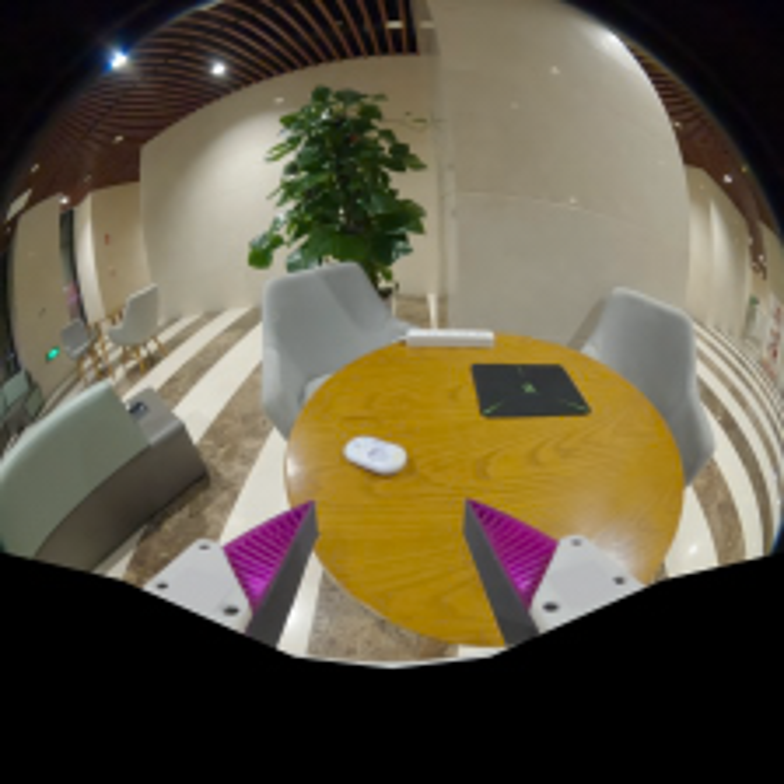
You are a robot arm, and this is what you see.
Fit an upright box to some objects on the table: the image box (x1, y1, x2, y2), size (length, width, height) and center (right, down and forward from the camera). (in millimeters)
white computer mouse: [343, 438, 406, 476], [102, 54, 24], [-25, 104, 484] mm

